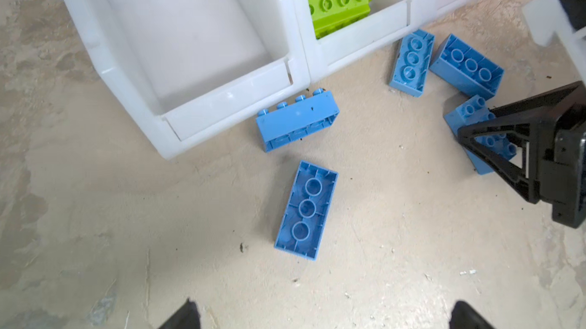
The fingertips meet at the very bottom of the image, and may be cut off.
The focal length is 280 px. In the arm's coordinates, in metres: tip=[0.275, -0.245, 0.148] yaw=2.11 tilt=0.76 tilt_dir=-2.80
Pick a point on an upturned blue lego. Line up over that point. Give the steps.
Upturned blue lego: pixel (305, 210)
Spot straight below the gripper: (291, 271)
Gap right in the picture ~ 0.008 m
Gap up in the picture ~ 0.043 m
Picture right, in the arm's axes = (cos(yaw), sin(yaw)) = (cos(2.11), sin(2.11)) = (-0.513, 0.858)
Picture up, in the arm's axes = (-sin(yaw), cos(yaw)) = (-0.858, -0.513)
Move = gap right * picture right + gap up * picture up = 0.008 * (-0.513, 0.858) + 0.043 * (-0.858, -0.513) = (-0.041, -0.015) m
Goal = tip + move = (0.275, -0.245) + (-0.041, -0.015) = (0.234, -0.260) m
Distance to move = sqrt((-0.041)**2 + (-0.015)**2) = 0.044 m
Lined up to begin with (within 0.02 m)? 0.044 >= 0.02, so no
